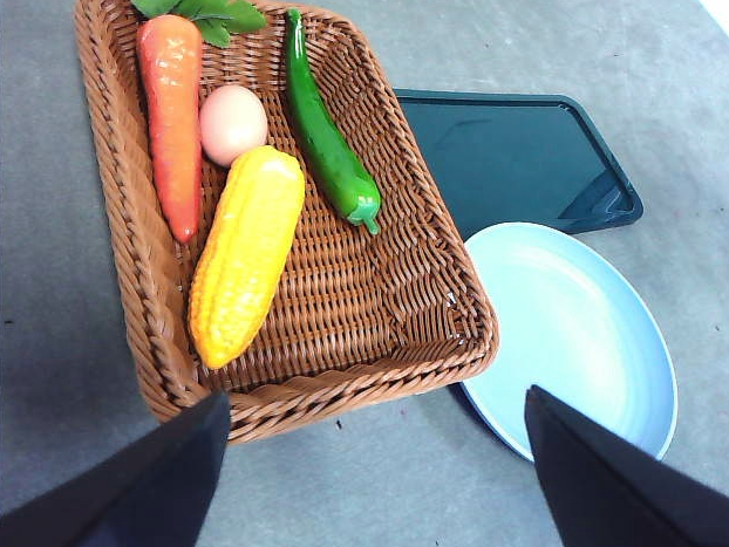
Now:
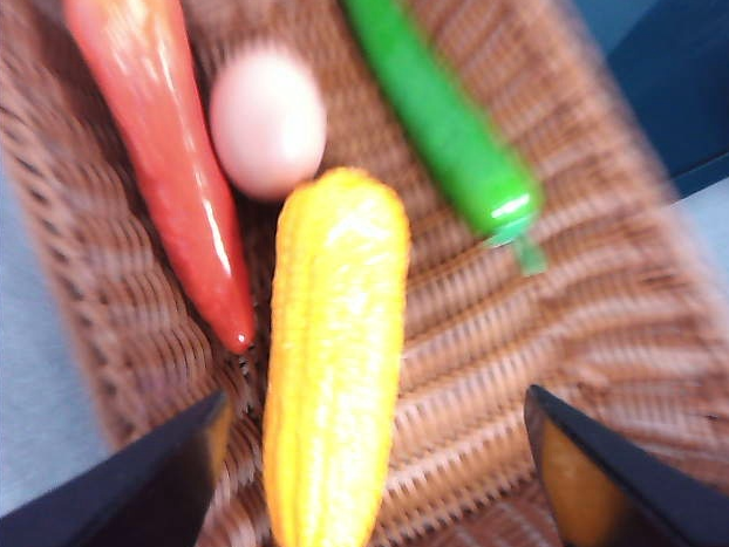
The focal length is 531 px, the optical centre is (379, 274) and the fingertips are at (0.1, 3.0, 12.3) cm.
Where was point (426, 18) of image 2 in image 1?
[333, 112]
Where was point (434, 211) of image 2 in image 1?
[323, 208]
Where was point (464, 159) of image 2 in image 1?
[343, 172]
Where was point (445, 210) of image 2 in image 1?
[329, 210]
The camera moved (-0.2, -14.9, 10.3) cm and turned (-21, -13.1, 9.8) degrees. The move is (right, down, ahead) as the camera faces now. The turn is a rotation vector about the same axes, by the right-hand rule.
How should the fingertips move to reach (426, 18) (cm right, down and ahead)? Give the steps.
Match in image 1: (333, 112)
Lens distortion: small
Without the rotation = (333, 112) rotated by (21, 13.1, -9.8) degrees = (407, -138)
Shift in y = -138 - 18 = -156 px
Pixels from centre = -138 - 274 = -412 px
Depth = (focal length * move down - pixels from centre * move ahead) / shift = (531 * (-14.9) - (-412) * 10.3) / (-156) = (-7911.9 - (-4243.6)) / (-156) = -3668.3 / (-156) = 23.5 cm
Right of the camera = (x - centre x) * depth / focal length = (426 - 379) * 23.5 / 531 = 2.1 cm
Down from the camera = (y - centre y) * depth / focal length = (18 - 274) * 23.5 / 531 = -11.3 cm
Offset = (right, down, depth) - fingertips = (2.1, -11.3, 23.5) - (0.1, 3.0, 12.3) = (2.0, -14.3, 11.2) cm
Between the fingers? no
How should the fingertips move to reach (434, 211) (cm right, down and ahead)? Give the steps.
Match in image 1: (323, 208)
Lens distortion: small
Without the rotation = (323, 208) rotated by (21, 13.1, -9.8) degrees = (416, -8)
Shift in y = -8 - 211 = -219 px
Pixels from centre = -8 - 274 = -282 px
Depth = (focal length * move down - pixels from centre * move ahead) / shift = (531 * (-14.9) - (-282) * 10.3) / (-219) = (-7911.9 - (-2904.6)) / (-219) = -5007.3 / (-219) = 22.9 cm
Right of the camera = (x - centre x) * depth / focal length = (434 - 379) * 22.9 / 531 = 2.4 cm
Down from the camera = (y - centre y) * depth / focal length = (211 - 274) * 22.9 / 531 = -2.7 cm
Offset = (right, down, depth) - fingertips = (2.4, -2.7, 22.9) - (0.1, 3.0, 12.3) = (2.3, -5.7, 10.6) cm
Between the fingers? no
